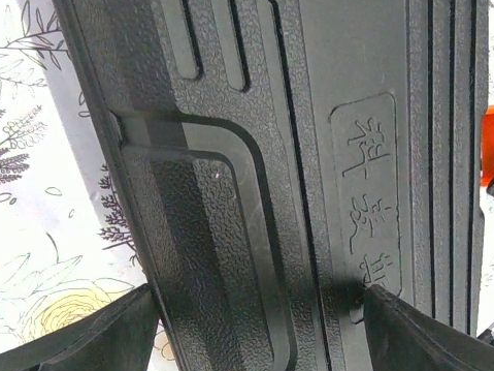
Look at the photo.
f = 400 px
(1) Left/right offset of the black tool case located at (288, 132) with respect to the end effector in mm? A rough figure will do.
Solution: 9 mm to the right
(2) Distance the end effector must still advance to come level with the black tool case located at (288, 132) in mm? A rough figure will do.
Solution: 13 mm
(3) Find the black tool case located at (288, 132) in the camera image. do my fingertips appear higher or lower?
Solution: lower
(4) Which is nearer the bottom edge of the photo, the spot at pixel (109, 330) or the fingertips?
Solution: the spot at pixel (109, 330)
